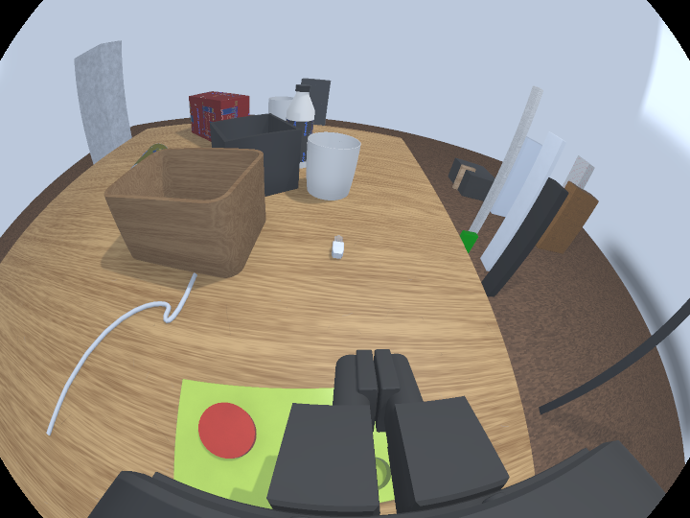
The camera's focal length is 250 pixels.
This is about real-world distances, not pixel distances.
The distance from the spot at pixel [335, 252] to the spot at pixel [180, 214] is 19.6 cm.
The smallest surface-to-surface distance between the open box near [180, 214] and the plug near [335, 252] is 10.8 cm.
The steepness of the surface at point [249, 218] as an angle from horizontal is 90°.
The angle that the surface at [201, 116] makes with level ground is 90°.
